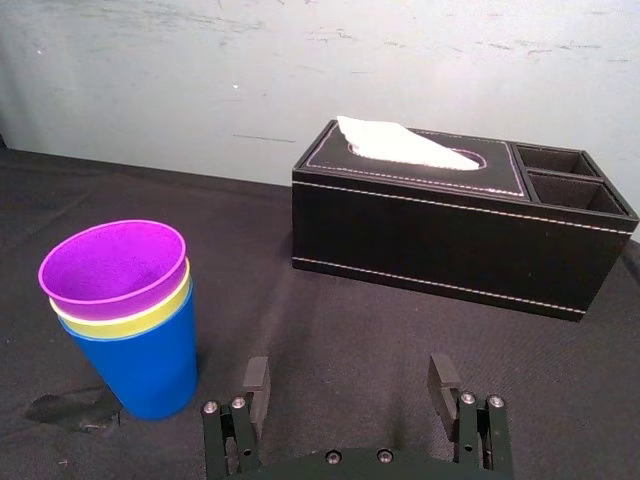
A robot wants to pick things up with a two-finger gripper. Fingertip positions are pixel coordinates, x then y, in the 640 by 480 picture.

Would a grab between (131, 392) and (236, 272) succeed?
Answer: No

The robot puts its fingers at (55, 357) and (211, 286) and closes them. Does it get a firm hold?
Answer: Yes

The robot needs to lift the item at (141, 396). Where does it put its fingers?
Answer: [[35, 332], [211, 275]]

